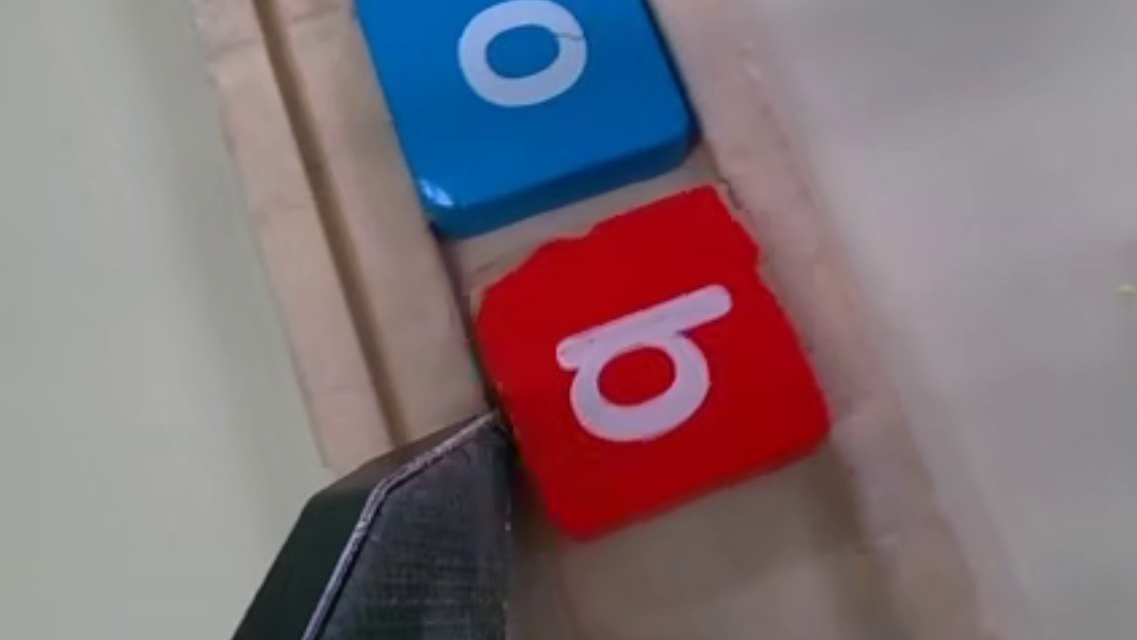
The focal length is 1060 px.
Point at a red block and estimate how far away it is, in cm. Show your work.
Position in the image: (654, 380)
Edge pixels: (508, 416), (780, 307)
Size in the image = √((780 - 508)² + (416 - 307)²) = 293 px
Physical size ≈ 3.0 cm
Distance from the camera = focal length × physical size / size in the image = 1060 × 3.0 / 293 = 10.9 cm
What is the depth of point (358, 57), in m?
0.119
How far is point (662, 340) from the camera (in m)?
0.109
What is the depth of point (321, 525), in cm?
7.5
